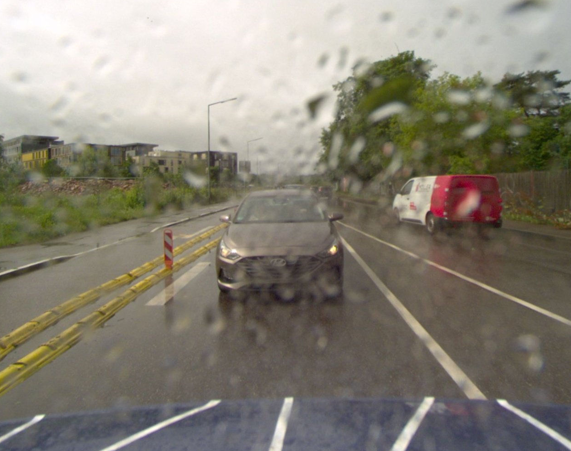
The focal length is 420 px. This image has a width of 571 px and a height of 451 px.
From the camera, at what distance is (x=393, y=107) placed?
100ft

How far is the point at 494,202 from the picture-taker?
1099cm

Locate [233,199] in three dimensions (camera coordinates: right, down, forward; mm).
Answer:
(-5597, -2909, 44767)

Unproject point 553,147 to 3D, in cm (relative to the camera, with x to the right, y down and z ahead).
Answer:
(3657, -1065, 5554)

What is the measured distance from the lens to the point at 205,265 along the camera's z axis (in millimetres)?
8945

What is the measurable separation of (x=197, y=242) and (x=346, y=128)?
30.1m

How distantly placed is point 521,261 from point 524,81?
69.3 m

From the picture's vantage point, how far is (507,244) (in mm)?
11878

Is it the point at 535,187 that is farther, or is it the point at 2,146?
the point at 2,146

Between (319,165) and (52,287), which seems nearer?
(52,287)

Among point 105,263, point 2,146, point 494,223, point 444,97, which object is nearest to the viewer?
point 105,263

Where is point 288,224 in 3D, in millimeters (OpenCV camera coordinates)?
(61, -36, 7531)

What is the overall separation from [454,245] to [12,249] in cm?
1170

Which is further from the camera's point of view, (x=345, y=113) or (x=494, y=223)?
(x=345, y=113)

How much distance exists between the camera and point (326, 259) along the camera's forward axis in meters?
5.88

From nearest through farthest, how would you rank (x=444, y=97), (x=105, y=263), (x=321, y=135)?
(x=105, y=263)
(x=444, y=97)
(x=321, y=135)

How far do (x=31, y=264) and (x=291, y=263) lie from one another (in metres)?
6.80

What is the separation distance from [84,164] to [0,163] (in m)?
60.6

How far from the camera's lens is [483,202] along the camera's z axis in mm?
11021

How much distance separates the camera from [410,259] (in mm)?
9184

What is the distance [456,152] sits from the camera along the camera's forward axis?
23.9 metres

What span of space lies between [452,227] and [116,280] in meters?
8.64

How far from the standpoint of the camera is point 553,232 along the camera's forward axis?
45.2ft
